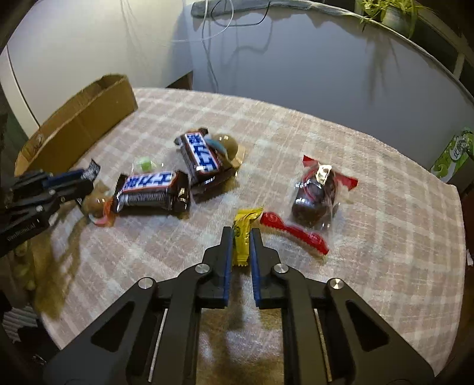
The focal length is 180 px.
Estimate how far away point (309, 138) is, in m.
0.20
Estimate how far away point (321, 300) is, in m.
0.06
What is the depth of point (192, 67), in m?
0.65
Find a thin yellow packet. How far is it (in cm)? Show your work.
Location: (246, 215)
Opposite edges: (234, 265), (250, 208)
Span in pixels = sqrt((250 - 234)^2 + (265 - 208)^2) = 59 px
Real span ≈ 4.3 cm
Depth = focal length * real span / span in pixels = 180 * 4.3 / 59 = 13.1 cm
